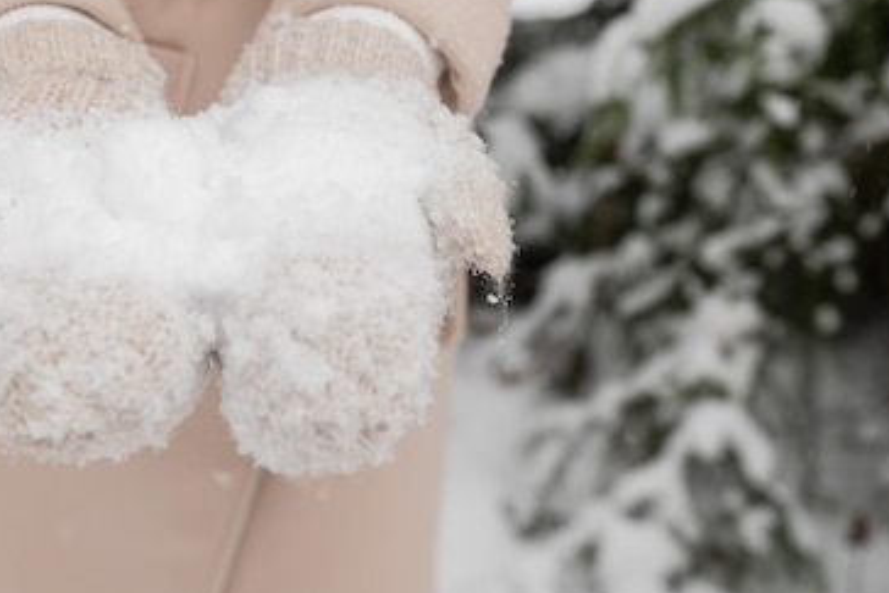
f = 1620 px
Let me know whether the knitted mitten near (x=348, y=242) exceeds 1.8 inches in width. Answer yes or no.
Yes
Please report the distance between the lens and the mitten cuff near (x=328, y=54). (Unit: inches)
It's about 32 inches away.
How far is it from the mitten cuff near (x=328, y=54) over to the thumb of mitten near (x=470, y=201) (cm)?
I get 12 centimeters.
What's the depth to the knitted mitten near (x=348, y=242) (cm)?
That's 70 centimeters.
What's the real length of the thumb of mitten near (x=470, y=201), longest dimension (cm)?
Around 8 centimeters, longest side.
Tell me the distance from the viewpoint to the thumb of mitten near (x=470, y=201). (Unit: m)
It's about 0.73 meters away.
